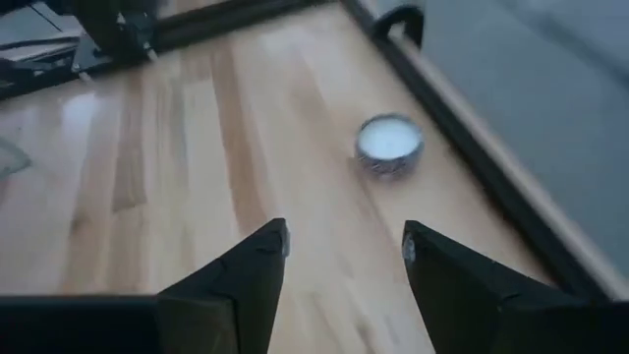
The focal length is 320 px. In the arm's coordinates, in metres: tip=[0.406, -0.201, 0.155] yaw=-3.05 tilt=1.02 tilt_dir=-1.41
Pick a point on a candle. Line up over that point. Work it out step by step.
Candle: at (390, 141)
Going straight down, the gripper lands at: (355, 336)
Offset right in the picture ≈ 0.046 m
Offset up in the picture ≈ 0.157 m
Picture right, in the arm's axes = (cos(yaw), sin(yaw)) = (cos(-3.05), sin(-3.05)) = (-0.996, -0.091)
Picture up, in the arm's axes = (-sin(yaw), cos(yaw)) = (0.091, -0.996)
Move = offset right × picture right + offset up × picture up = 0.046 × (-0.996, -0.091) + 0.157 × (0.091, -0.996) = (-0.032, -0.161) m
Target = tip + move = (0.406, -0.201) + (-0.032, -0.161) = (0.374, -0.362) m
Distance to move = √((-0.032)² + (-0.161)²) = 0.164 m
Lined up already (within 0.02 m)? 0.164 ≥ 0.02, so no
